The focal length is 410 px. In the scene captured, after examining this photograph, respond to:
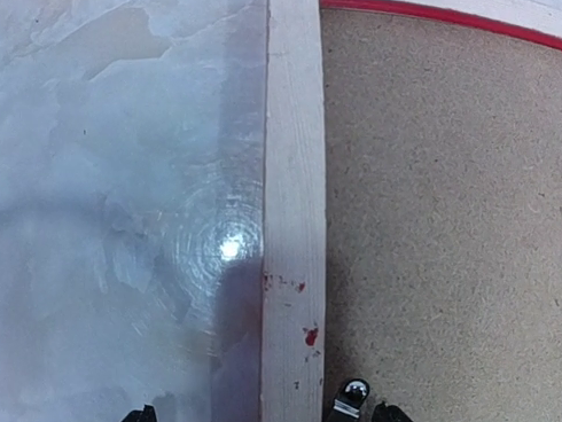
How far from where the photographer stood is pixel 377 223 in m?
0.110

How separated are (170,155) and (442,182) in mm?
82

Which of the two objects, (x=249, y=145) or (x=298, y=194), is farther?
(x=249, y=145)

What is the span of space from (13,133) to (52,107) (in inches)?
0.68

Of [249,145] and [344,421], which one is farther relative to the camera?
[249,145]

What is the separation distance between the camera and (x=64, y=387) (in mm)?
105

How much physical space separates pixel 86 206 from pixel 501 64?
0.147 meters

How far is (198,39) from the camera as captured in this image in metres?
0.128

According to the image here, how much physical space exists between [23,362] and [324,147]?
114mm

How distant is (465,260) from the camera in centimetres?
11.0

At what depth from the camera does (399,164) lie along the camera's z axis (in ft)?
0.373

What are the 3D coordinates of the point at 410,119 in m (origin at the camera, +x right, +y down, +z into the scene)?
(0.039, -0.028, 0.116)

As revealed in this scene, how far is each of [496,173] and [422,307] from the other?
4.8 centimetres

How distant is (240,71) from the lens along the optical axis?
12.7 centimetres

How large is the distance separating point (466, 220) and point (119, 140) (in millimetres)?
109

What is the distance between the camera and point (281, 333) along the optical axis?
95 mm

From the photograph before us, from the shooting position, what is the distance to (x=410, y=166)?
0.373 ft

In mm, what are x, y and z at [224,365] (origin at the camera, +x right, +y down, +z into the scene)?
(-16, 44, 110)

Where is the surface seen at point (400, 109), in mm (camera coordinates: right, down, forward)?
(36, -31, 117)

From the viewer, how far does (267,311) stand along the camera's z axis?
9.6cm
